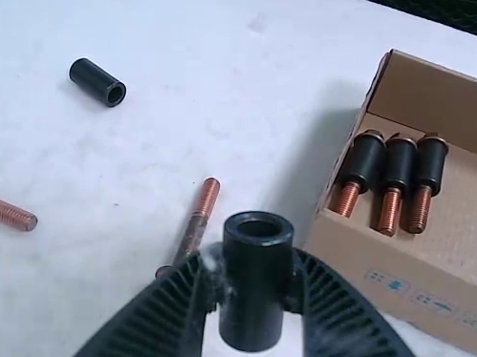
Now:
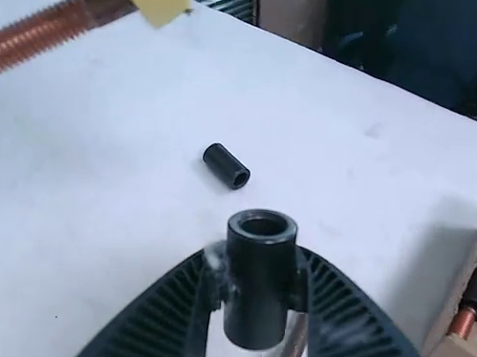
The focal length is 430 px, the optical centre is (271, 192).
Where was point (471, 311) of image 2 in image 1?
[355, 186]
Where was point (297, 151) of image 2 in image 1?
[176, 55]
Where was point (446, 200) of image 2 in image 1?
[333, 84]
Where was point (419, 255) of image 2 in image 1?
[307, 142]
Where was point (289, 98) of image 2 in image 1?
out of view
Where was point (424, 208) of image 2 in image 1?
[311, 95]
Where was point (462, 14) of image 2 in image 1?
out of view
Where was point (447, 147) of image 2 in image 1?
[332, 29]
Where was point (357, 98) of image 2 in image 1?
out of view
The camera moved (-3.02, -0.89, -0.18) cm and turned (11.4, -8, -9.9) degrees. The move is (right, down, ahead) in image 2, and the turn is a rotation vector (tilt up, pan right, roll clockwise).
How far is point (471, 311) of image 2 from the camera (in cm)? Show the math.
Same point in image 1: (355, 186)
Lens distortion: small
Without the rotation = (355, 186) rotated by (-11.4, 8, 9.9) degrees = (414, 295)
Shift in x = 414 - 471 = -57 px
Pixels from centre = 414 - 271 = 143 px
Depth = (focal length * move right - pixels from centre * move ahead) / shift = (430 * (-3.02) - 143 * (-0.18)) / (-57) = (-1298.6 - (-25.74)) / (-57) = -1272.86 / (-57) = 22.3 cm
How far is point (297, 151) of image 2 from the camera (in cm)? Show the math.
Same point in image 1: (176, 55)
Lens distortion: small
Without the rotation = (176, 55) rotated by (-11.4, 8, 9.9) degrees = (256, 138)
Shift in x = 256 - 297 = -41 px
Pixels from centre = 256 - 271 = -15 px
Depth = (focal length * move right - pixels from centre * move ahead) / shift = (430 * (-3.02) - (-15) * (-0.18)) / (-41) = (-1298.6 - 2.7) / (-41) = -1301.3 / (-41) = 31.7 cm
